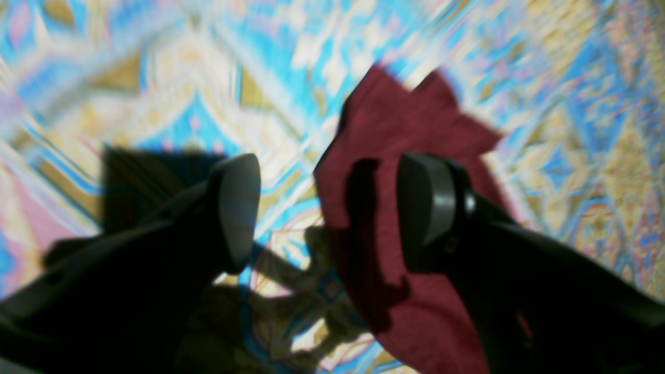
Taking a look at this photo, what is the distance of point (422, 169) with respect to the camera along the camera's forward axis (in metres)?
0.08

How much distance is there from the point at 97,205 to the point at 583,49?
1.096 feet

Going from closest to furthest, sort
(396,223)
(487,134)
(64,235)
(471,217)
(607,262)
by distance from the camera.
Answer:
(471,217) → (64,235) → (396,223) → (487,134) → (607,262)

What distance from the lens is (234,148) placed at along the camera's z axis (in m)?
0.12

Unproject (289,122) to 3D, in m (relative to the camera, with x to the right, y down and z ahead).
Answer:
(-0.022, -0.030, 0.129)

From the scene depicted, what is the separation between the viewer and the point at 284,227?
0.13 meters

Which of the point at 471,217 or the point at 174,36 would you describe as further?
the point at 174,36

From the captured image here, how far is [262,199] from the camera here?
124 mm

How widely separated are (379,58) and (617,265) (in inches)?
11.84

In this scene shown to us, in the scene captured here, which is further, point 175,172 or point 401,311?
point 401,311

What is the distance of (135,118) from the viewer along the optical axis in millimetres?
104

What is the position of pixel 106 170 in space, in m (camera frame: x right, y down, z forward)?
(-0.083, -0.007, 0.101)

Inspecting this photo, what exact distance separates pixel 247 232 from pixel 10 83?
0.09m

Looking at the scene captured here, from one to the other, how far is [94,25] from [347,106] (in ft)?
0.33

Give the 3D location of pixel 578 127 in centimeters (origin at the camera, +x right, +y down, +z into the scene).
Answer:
(19.6, -5.0, 22.6)

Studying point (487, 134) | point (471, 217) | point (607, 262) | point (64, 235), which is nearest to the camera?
point (471, 217)

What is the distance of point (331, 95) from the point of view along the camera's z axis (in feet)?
0.45

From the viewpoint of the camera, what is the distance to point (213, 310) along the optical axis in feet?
0.38

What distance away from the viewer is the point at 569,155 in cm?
22.2

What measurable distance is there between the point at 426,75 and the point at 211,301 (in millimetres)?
158

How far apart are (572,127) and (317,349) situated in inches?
9.81

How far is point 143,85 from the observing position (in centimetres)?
10.5

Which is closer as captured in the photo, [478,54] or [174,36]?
[174,36]
